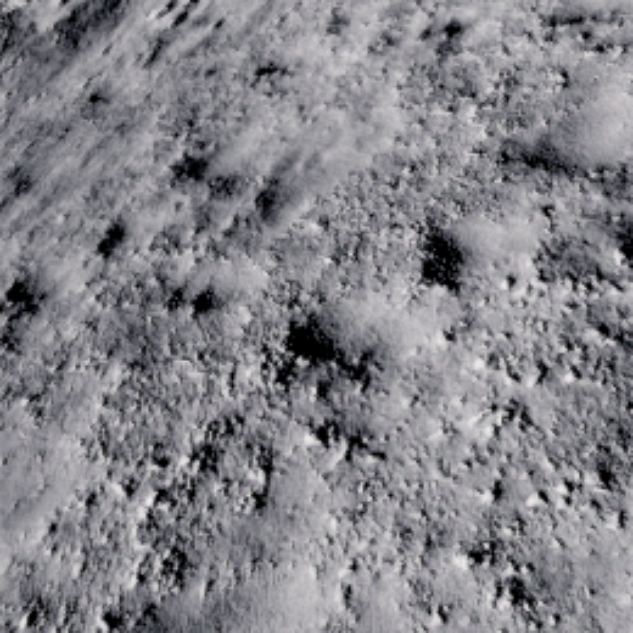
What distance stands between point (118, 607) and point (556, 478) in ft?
7.78

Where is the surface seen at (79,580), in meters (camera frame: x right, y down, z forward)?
(-1.29, 1.48, 4.45)

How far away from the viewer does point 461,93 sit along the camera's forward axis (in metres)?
6.94

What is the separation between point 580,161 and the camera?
5261 mm

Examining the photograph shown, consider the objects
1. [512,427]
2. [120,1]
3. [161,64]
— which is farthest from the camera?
[120,1]

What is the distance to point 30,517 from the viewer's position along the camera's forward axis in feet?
16.8

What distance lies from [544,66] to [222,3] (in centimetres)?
846

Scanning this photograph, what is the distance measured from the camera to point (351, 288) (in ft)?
17.7

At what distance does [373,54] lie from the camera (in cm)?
868

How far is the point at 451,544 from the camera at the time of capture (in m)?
3.46

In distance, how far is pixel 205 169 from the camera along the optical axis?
27.6 feet

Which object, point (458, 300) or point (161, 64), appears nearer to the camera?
point (458, 300)

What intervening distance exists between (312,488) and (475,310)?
144 centimetres

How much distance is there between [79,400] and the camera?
19.5ft

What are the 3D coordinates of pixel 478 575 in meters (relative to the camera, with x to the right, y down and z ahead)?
(0.71, 1.13, 3.27)

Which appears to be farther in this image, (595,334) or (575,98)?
(575,98)

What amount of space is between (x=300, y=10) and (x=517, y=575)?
973 cm

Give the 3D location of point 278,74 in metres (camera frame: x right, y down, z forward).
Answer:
(-0.41, -2.93, 9.71)

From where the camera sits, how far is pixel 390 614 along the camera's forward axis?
3334 millimetres

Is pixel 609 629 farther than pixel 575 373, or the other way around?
pixel 575 373

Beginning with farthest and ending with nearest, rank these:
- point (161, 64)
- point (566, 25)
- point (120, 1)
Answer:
point (120, 1)
point (161, 64)
point (566, 25)

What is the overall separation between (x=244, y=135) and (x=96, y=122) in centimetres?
409

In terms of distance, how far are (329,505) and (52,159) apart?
346 inches
